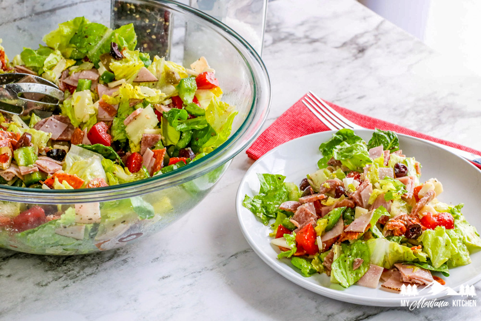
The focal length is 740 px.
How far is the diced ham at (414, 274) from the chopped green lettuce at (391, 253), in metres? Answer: 0.03m or so.
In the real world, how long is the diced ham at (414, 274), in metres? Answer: Probably 0.04m.
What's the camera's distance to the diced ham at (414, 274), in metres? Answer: I'd say 0.67m.
